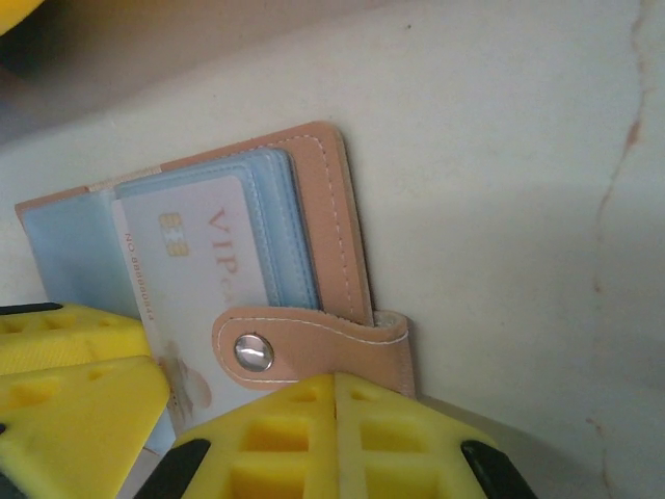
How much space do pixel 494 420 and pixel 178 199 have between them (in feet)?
0.277

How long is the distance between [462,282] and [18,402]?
10.4 centimetres

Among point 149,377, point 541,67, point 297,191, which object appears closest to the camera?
point 541,67

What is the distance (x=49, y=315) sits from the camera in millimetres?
131

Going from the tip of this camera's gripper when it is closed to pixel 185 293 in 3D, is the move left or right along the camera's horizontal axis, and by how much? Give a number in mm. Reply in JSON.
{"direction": "left", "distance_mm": 39}

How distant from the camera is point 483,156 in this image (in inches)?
2.68

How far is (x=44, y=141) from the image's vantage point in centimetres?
15.6

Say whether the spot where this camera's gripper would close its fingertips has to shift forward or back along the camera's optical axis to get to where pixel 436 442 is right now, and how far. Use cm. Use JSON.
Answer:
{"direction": "back", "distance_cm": 3.0}

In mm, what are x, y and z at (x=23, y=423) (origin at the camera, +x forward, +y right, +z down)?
(86, -66, 37)

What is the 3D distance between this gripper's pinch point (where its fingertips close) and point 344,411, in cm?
2.2

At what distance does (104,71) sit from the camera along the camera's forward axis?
12.2 cm

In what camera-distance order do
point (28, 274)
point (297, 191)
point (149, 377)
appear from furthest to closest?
point (28, 274) → point (149, 377) → point (297, 191)

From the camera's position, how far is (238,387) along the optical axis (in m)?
0.106

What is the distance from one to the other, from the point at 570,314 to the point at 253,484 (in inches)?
2.24

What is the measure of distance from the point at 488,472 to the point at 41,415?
92mm

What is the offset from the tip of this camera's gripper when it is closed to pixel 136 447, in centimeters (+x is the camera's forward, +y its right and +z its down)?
(0.9, -5.1, 1.7)

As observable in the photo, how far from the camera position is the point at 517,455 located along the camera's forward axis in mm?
78

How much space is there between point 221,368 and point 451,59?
9.0 cm

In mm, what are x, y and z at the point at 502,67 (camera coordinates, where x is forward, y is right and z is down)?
(63, 27, -28)

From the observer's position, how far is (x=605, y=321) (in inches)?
2.52

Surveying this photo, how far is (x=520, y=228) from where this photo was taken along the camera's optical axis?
6.8 centimetres

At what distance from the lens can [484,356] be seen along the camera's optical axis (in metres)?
0.077

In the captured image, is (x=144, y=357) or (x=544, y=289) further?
(x=144, y=357)

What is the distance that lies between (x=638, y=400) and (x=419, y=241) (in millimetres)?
43

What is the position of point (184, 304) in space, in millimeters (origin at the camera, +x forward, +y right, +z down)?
(109, -39, 15)

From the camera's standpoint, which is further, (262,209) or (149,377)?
(149,377)

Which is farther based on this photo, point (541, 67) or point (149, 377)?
point (149, 377)
